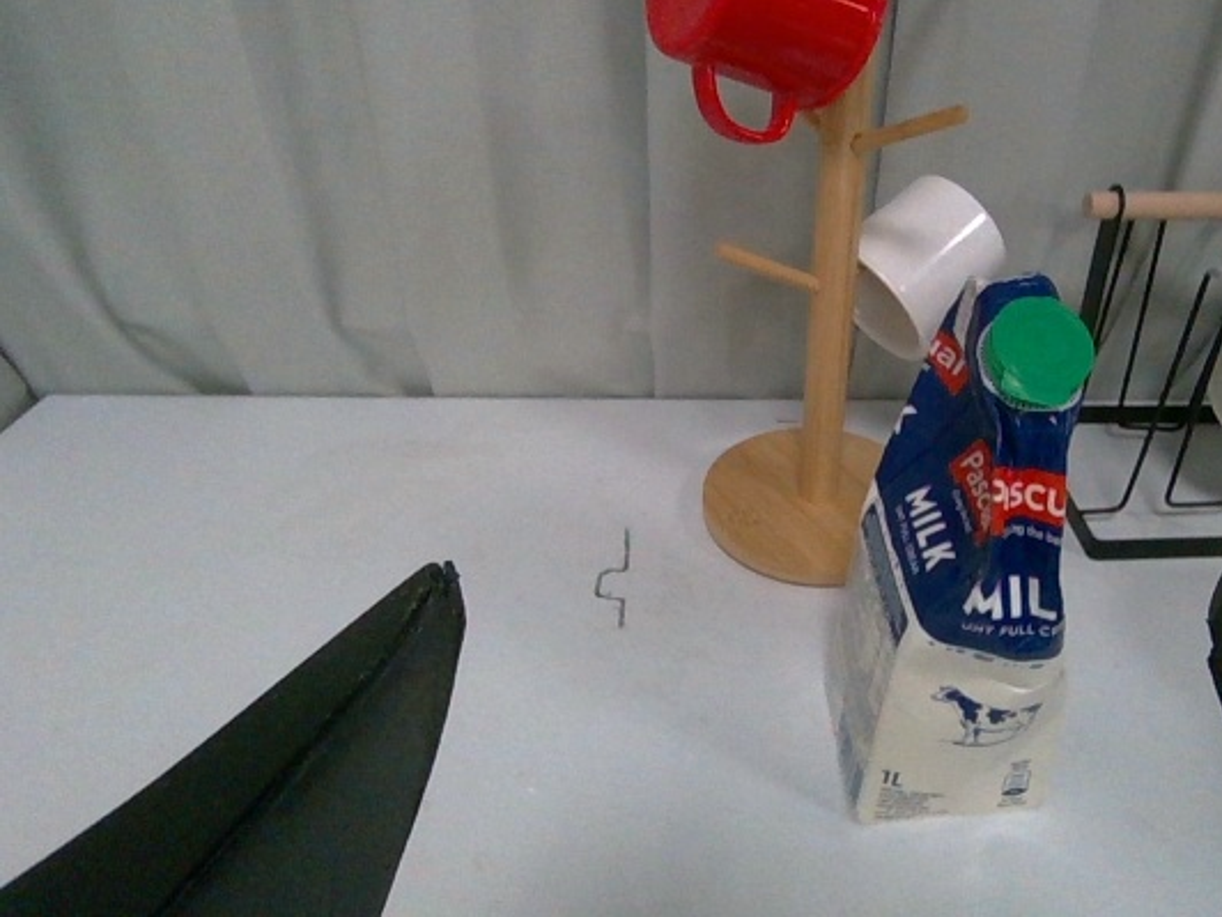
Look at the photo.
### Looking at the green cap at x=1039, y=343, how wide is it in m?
0.030

